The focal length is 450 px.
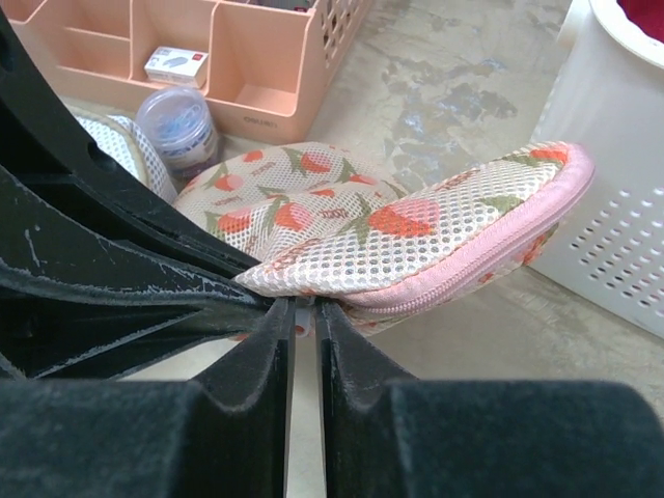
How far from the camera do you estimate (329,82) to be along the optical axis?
422 mm

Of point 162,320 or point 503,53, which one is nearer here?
point 162,320

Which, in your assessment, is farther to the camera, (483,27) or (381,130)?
(483,27)

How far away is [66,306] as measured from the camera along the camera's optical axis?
0.113m

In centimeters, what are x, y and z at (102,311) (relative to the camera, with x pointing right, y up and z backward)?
(-6.3, -1.7, -11.8)

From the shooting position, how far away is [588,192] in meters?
0.234

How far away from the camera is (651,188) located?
0.208 metres

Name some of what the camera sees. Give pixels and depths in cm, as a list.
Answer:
- small jar [172,119]: 35.1 cm
- bag [359,223]: 14.6 cm

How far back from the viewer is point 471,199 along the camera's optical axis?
140 millimetres

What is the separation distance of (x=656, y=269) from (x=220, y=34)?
350mm

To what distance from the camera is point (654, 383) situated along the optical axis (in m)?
0.292

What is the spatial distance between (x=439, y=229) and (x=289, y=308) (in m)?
0.049

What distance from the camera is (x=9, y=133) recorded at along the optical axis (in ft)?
0.279

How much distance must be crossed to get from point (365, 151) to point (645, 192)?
8.69 inches

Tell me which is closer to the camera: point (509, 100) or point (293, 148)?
point (293, 148)

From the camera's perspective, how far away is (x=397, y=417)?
0.036m

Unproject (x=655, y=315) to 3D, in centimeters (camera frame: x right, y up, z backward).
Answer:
(19.7, -4.1, -28.0)
